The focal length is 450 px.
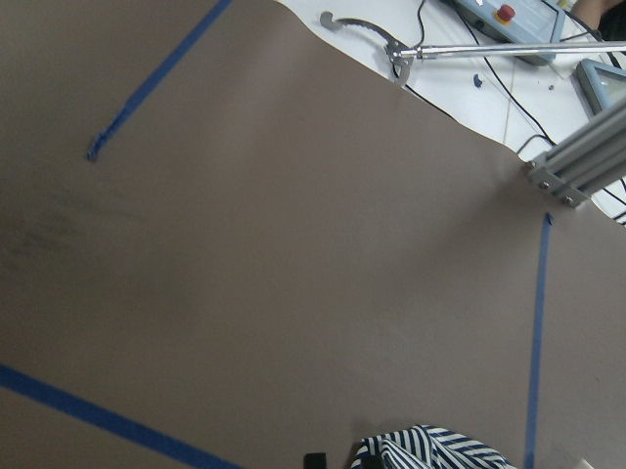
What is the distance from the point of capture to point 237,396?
288mm

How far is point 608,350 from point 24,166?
1.693 ft

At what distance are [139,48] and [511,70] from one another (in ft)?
2.172

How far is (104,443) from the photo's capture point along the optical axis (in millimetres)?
251

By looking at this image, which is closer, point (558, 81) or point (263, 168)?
point (263, 168)

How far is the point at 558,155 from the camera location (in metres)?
0.465

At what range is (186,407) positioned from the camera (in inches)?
10.81

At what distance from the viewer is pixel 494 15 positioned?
793mm

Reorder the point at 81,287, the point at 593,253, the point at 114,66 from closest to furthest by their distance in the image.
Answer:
the point at 81,287, the point at 114,66, the point at 593,253

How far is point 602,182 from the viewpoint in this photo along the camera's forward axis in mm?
466

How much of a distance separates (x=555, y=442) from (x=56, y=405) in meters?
0.362

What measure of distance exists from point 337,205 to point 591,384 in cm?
27.9

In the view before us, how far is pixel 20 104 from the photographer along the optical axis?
0.317 metres

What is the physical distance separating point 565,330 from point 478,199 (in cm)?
14.7

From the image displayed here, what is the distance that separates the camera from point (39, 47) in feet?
1.121

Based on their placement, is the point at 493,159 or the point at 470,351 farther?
the point at 493,159

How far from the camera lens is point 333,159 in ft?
1.330

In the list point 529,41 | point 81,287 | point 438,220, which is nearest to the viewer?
point 81,287

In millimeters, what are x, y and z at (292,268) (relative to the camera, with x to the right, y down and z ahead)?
(-15, 23, 342)

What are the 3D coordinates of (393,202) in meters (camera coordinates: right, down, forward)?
(0.072, -0.031, 0.410)

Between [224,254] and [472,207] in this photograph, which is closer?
[224,254]

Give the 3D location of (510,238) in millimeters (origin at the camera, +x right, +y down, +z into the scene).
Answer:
(194, 2, 449)

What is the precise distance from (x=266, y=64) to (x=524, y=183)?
30.0 centimetres
